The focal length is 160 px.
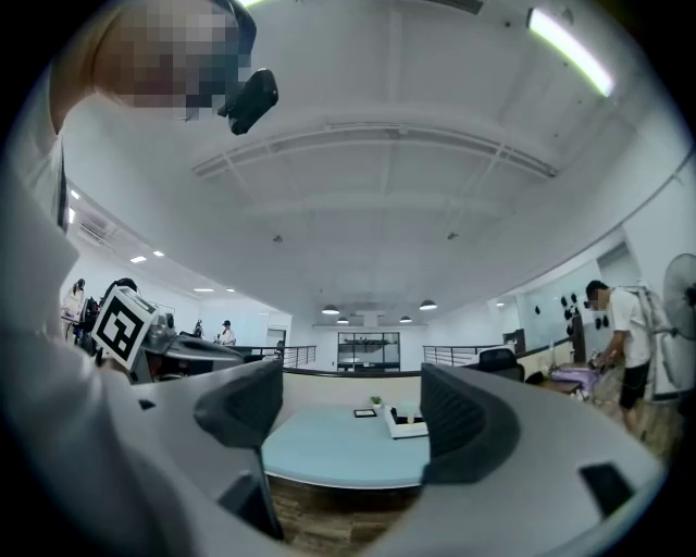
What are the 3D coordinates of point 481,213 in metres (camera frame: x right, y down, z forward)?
(2.703, -1.366, 2.698)

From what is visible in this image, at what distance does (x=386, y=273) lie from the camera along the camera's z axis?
16.524 ft

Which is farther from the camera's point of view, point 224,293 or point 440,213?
point 224,293

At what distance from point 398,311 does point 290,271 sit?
511.9 cm

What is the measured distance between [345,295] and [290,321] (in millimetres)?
2408

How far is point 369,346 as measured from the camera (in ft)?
23.770

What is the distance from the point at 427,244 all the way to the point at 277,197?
344.6cm

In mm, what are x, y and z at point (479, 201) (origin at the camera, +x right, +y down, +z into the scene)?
(2438, -1477, 2440)

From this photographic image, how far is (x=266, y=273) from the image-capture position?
150.63 inches

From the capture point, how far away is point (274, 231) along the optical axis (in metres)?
3.452

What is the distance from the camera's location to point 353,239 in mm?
3746

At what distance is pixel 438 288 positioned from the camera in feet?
19.088

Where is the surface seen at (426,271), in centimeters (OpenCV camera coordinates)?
(243.5, -28.5, 485.7)

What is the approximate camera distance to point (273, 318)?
20.560 feet

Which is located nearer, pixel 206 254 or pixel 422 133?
pixel 422 133

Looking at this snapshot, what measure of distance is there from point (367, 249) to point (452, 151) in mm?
2747

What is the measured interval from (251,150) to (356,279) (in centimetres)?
440.7

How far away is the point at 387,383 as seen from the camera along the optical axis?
1.205 m

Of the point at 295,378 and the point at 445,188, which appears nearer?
the point at 295,378

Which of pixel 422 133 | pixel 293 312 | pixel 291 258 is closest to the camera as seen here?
pixel 422 133

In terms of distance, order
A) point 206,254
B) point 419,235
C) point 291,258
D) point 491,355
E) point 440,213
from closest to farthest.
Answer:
1. point 491,355
2. point 206,254
3. point 440,213
4. point 419,235
5. point 291,258

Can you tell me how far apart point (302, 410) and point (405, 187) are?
123.99 inches

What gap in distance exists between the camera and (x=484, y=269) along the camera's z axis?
3447 millimetres
